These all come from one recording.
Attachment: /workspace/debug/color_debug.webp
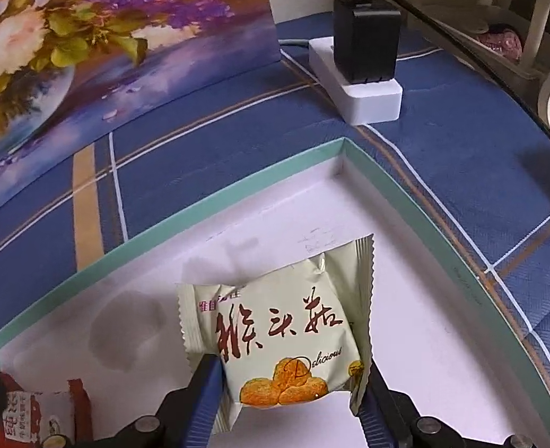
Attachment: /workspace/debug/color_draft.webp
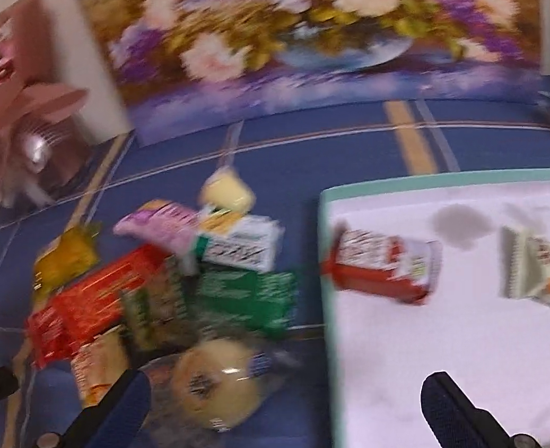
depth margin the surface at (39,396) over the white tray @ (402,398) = 6.2 centimetres.
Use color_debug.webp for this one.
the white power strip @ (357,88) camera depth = 23.6 centimetres.
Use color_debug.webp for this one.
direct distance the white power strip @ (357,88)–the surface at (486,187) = 12.3 centimetres.
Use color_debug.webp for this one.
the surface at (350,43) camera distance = 20.7 centimetres.
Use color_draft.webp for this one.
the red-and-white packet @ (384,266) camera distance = 20.6 centimetres.
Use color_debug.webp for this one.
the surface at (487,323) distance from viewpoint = 13.3 centimetres.
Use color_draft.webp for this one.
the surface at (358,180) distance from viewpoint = 30.3 centimetres.
